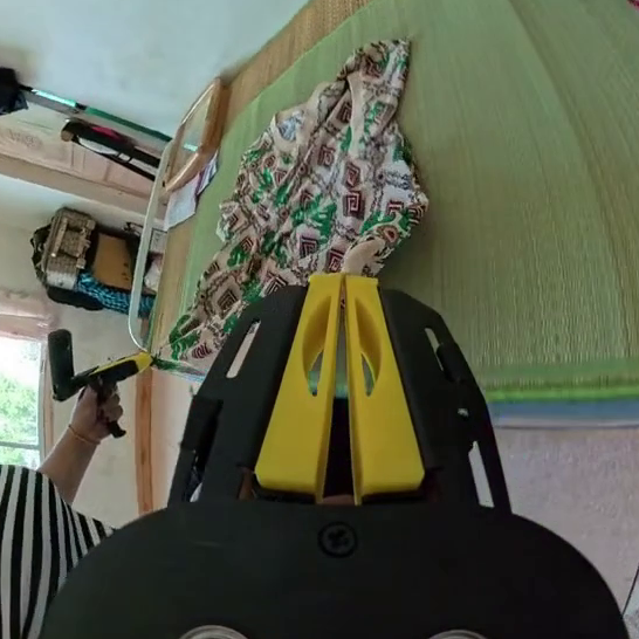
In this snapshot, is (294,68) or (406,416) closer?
(406,416)

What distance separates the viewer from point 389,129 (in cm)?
37.2

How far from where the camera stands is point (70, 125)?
0.988 metres

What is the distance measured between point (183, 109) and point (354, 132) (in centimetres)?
101.4

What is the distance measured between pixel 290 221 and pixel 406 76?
28.9cm

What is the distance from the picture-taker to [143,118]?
1.088 m

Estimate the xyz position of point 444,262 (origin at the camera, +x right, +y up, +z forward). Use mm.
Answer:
(123, 55, 305)

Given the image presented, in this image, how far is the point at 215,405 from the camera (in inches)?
2.98

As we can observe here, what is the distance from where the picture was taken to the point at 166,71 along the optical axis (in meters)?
0.852

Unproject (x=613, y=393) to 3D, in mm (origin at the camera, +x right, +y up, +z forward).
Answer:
(214, -61, 179)

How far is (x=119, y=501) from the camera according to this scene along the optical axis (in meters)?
2.620

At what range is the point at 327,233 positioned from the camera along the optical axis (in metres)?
0.445

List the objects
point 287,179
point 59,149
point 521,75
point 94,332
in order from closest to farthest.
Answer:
point 521,75 → point 287,179 → point 59,149 → point 94,332

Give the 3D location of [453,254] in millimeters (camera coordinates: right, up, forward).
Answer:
(131, 62, 298)

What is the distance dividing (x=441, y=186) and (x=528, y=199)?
0.321 ft

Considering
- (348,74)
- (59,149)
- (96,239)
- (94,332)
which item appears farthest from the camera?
(94,332)

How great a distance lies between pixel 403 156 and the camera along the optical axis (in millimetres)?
346

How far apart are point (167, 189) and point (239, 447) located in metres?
1.194

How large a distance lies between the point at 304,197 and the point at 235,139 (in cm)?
43.9

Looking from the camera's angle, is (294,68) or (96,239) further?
(96,239)

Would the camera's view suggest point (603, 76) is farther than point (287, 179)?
No

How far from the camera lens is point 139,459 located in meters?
2.869

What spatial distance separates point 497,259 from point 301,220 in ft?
1.059
